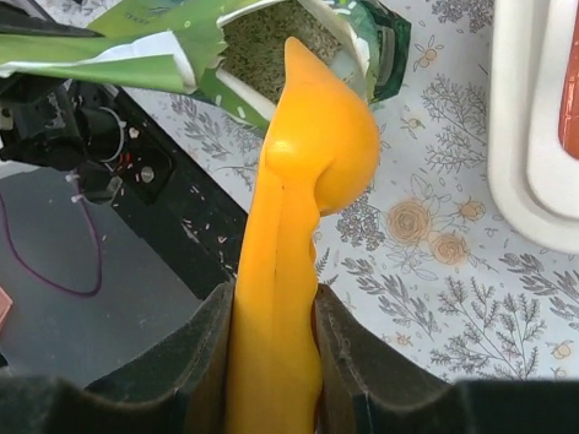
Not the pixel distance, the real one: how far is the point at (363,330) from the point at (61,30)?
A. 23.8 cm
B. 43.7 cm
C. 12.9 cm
A. 23.8 cm
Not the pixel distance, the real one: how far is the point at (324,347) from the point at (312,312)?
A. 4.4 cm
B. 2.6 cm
B. 2.6 cm
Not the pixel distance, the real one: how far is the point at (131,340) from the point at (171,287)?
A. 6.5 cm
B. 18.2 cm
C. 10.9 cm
C. 10.9 cm
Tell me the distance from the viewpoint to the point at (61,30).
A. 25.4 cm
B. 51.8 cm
A. 25.4 cm
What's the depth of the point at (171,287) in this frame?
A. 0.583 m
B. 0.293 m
A. 0.583 m
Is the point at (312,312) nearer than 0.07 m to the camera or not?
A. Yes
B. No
B. No
